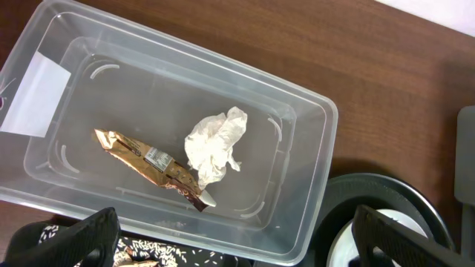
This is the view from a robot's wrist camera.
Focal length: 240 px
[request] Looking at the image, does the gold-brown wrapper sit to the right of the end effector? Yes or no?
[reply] No
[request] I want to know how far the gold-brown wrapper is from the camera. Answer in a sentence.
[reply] The distance between the lens and the gold-brown wrapper is 30 centimetres.
